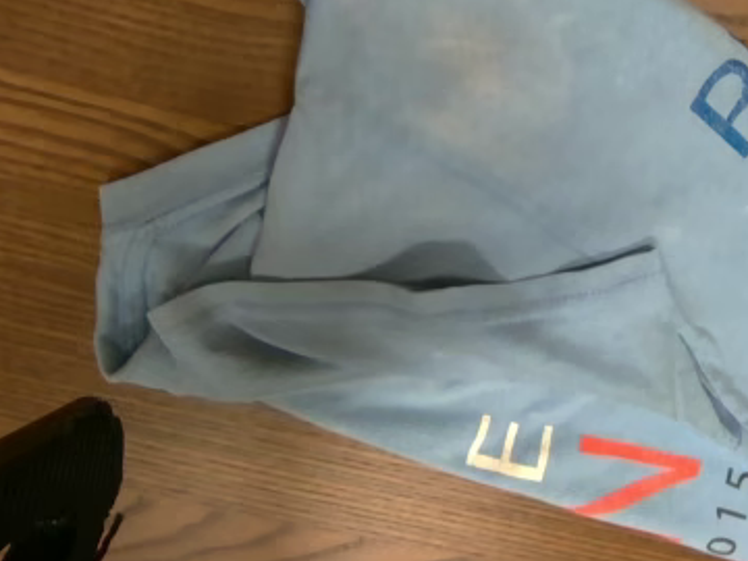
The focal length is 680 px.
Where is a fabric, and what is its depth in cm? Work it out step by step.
Location: (555, 235)
Opposite edges: (567, 506), (708, 22)
Size in pixels = √((708 − 567)² + (506 − 22)²) = 504 px
Physical size ≈ 20.5 cm
Depth = focal length × physical size / size in pixels = 680 × 20.5 / 504 = 27.7 cm
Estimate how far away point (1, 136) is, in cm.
25.0
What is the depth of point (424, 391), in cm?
27.3
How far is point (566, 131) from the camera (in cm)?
26.0
